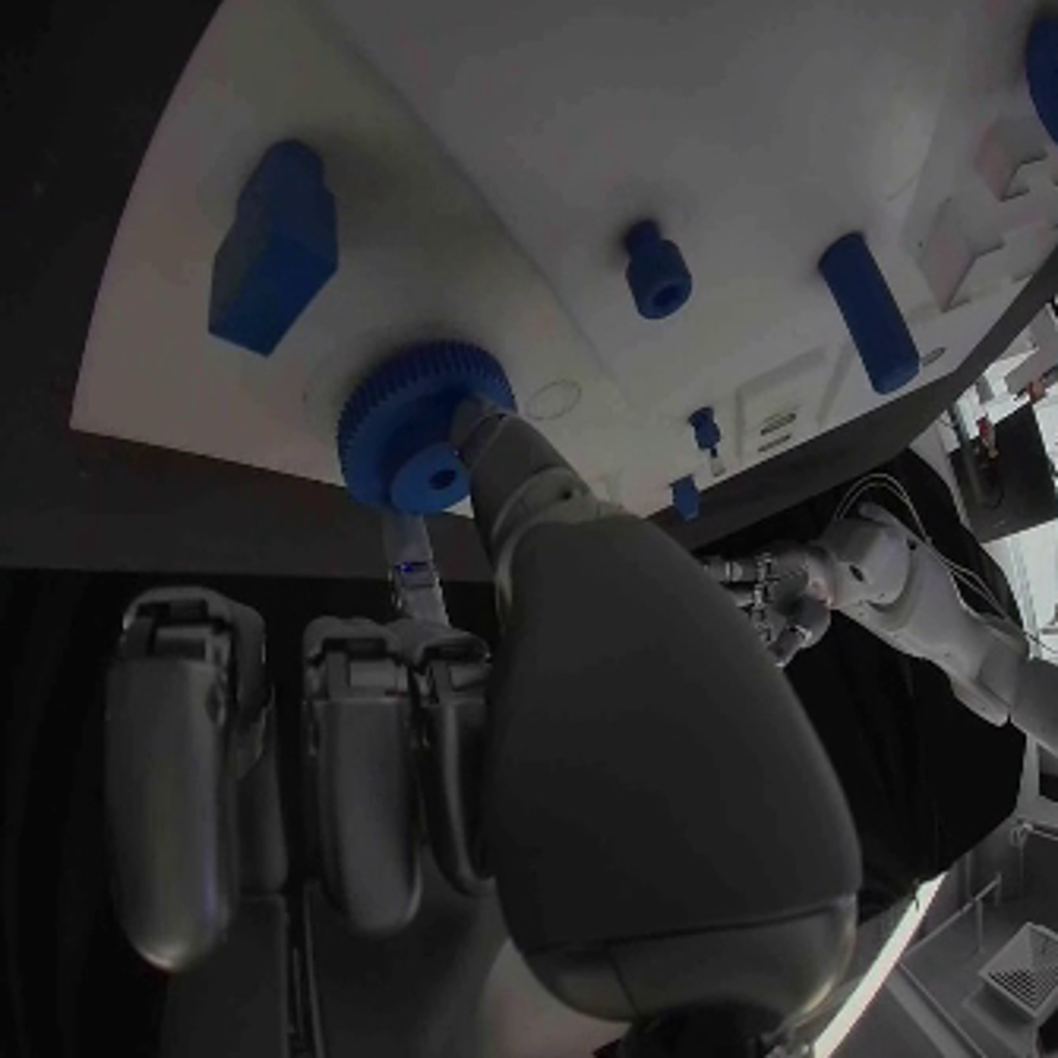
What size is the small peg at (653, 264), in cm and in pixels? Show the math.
Real size: about 1.7 cm
Edge pixels: (640, 223), (670, 313)
Apparent size = sqrt((670 - 640)^2 + (313 - 223)^2) = 95 px
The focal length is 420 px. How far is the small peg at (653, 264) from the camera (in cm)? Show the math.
Distance = focal length * real size / apparent size = 420 * 1.7 / 95 = 7.5 cm
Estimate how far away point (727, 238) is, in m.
0.085
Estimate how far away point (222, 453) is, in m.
0.121
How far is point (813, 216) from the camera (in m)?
0.079
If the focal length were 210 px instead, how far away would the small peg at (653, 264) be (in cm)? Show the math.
Distance = focal length * real size / apparent size = 210 * 1.7 / 95 = 3.8 cm
